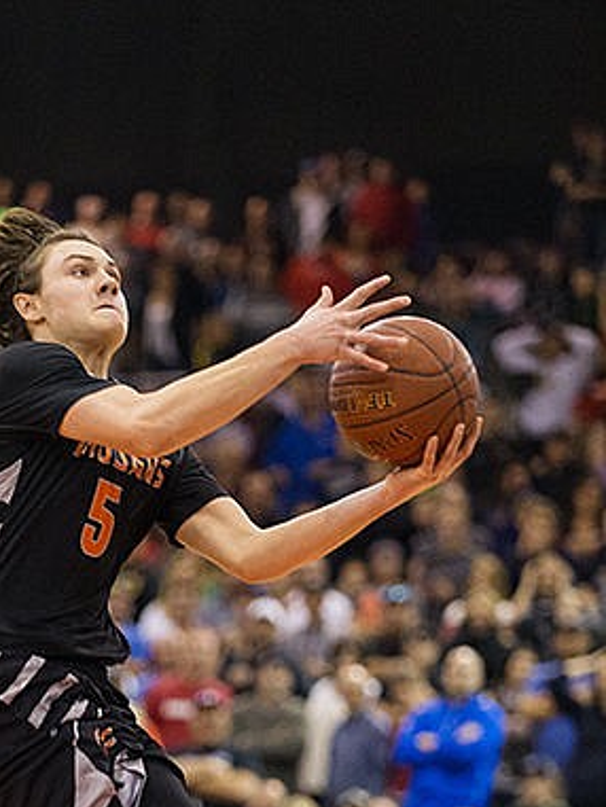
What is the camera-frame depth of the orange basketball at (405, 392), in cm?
950.8
